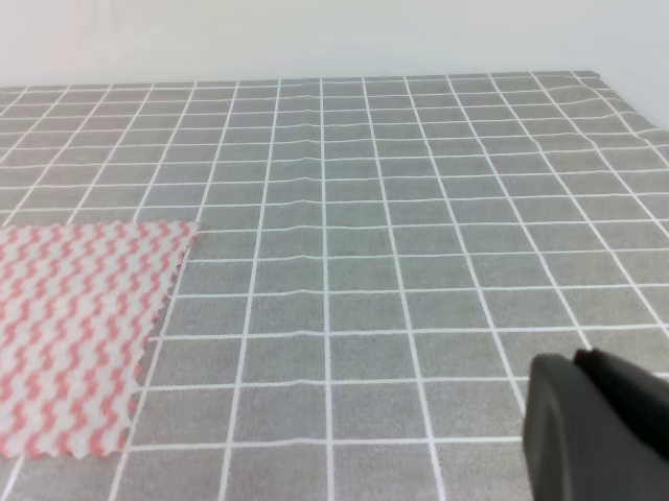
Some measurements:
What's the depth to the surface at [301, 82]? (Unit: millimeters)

The range from the camera to the surface at [301, 82] is 708 millimeters.

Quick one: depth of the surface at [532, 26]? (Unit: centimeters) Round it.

From where the picture was taken, the surface at [532, 26] is about 70 centimeters away.

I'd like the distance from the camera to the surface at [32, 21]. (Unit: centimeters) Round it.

The z-distance from the camera to the surface at [32, 21] is 68 centimeters.

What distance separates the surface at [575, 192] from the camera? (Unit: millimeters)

From the lens, the surface at [575, 192] is about 492 millimeters away.

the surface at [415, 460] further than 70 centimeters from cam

No

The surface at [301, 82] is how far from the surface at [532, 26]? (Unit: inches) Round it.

The vector from the surface at [532, 26] to the surface at [301, 82] has a length of 10 inches.

